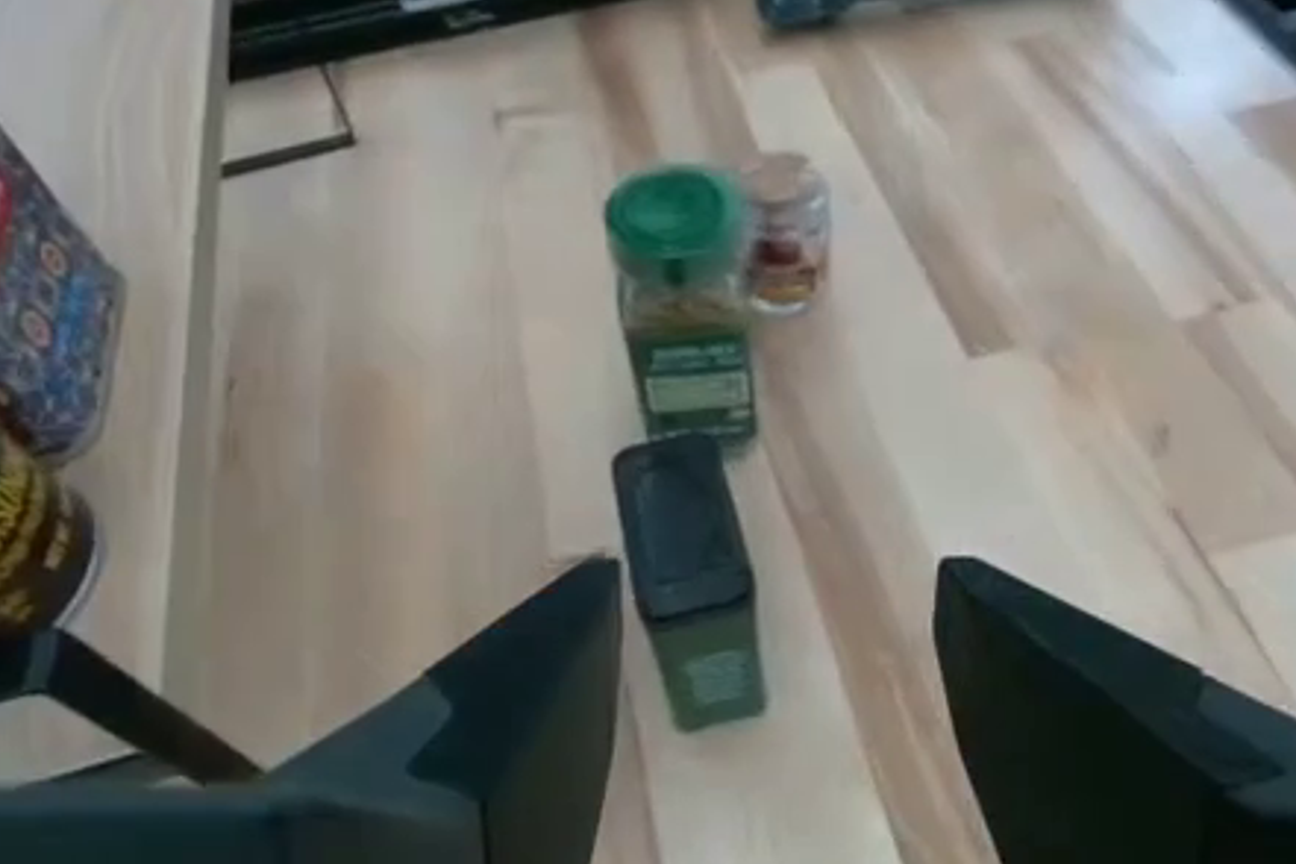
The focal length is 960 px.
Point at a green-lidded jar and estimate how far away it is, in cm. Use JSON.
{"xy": [677, 204], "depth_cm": 30.2}
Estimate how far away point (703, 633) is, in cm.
25.3
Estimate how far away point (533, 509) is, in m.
0.37
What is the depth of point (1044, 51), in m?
0.52
